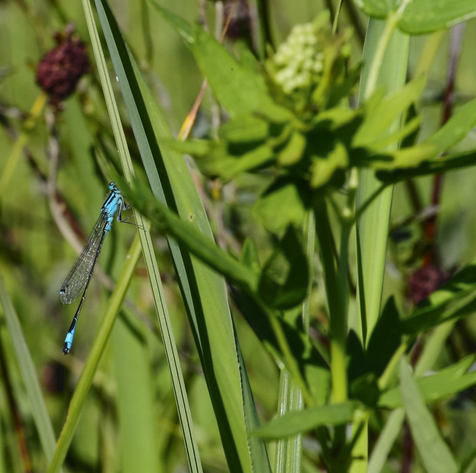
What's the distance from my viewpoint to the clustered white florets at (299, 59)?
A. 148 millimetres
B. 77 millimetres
A
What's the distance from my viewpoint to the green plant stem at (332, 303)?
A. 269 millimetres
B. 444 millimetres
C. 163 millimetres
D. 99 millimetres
C
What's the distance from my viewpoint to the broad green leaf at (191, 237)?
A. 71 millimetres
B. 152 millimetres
B
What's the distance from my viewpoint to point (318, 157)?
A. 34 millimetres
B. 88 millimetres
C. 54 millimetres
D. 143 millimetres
D
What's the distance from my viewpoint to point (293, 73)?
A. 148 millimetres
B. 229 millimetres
A
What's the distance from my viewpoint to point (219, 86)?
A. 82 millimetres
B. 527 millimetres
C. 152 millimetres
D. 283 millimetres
C
